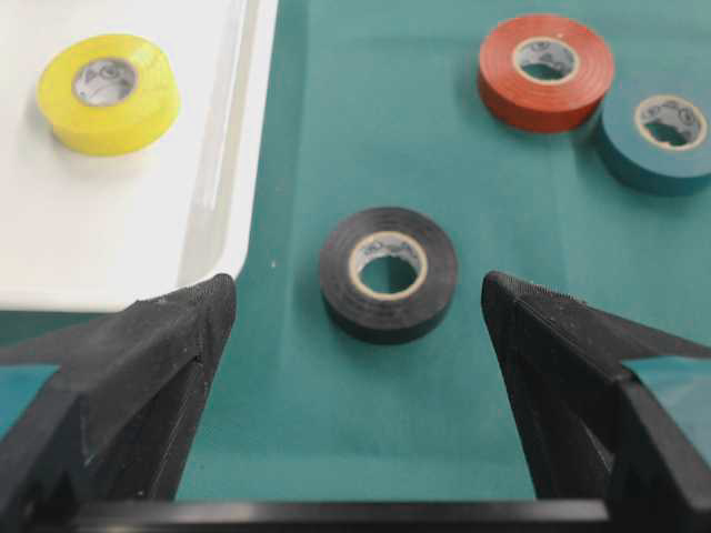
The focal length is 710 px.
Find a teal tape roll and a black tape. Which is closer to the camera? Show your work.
Teal tape roll: at (652, 132), depth ≈ 39.1 cm
Black tape: at (379, 321), depth ≈ 32.1 cm
Comparison: 32.1 < 39.1
Closer to the camera: black tape
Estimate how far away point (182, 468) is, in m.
0.134
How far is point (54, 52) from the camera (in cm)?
43.0
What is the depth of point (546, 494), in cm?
12.7
